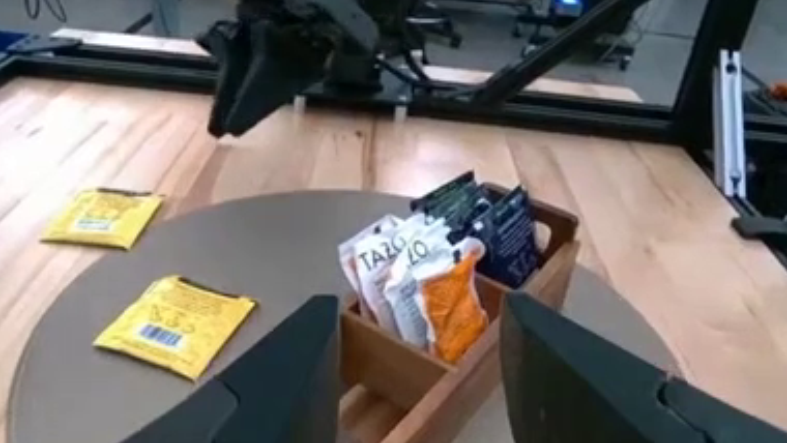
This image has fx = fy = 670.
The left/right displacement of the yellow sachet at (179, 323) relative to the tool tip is 11.7cm to the left.
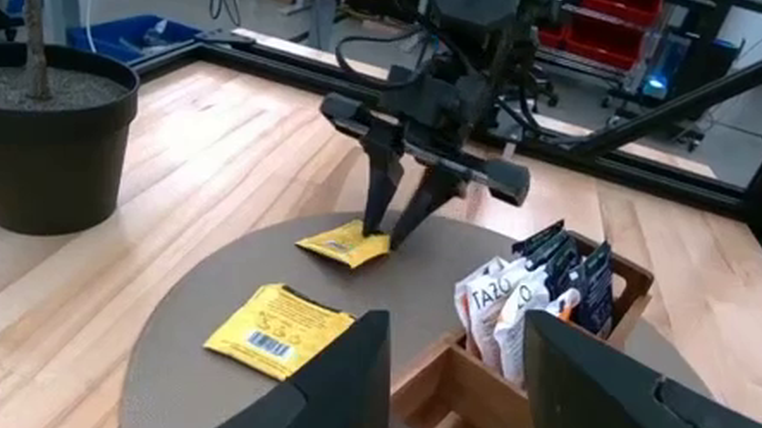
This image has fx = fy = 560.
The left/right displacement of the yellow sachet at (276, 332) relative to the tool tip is 9.3cm to the left.
